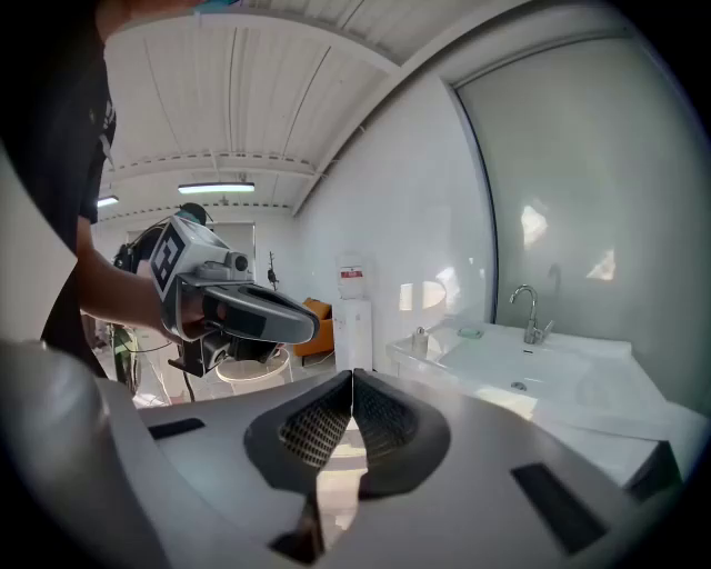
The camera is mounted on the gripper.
1. What's the camera depth reading for the surface at (239, 299)?
Options: 27.3cm | 14.0cm | 53.1cm
14.0cm
2. By how much does the camera's distance to the surface at (276, 175) exceed its distance to the surface at (384, 389)?
Options: 444.9cm | 236.0cm | 1582.0cm | 839.0cm
236.0cm
3. Can you tell how far the surface at (408, 166) is from the camera?
Options: 104.2cm | 212.7cm
104.2cm
4. distance camera the surface at (223, 152)
Options: 392.7cm | 250.3cm | 159.5cm | 101.6cm
159.5cm
5. How do the surface at (261, 198) and the surface at (486, 342) compare, which is closer to the camera?
Options: the surface at (261, 198) | the surface at (486, 342)
the surface at (486, 342)
